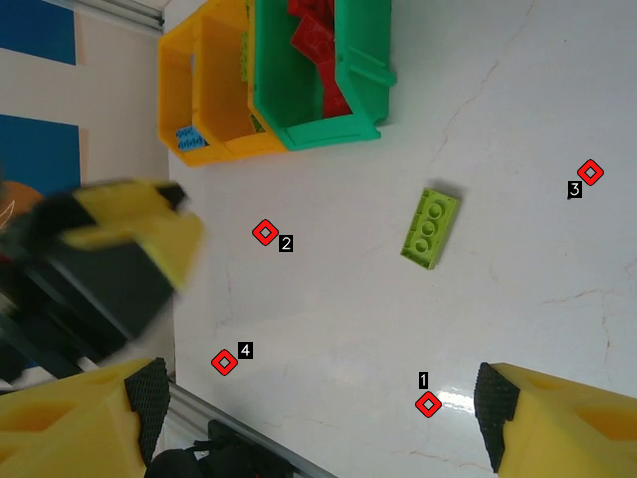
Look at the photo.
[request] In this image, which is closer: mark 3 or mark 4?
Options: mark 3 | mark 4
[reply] mark 3
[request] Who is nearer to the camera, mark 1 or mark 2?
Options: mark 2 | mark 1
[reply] mark 1
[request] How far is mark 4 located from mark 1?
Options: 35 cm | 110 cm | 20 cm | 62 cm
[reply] 35 cm
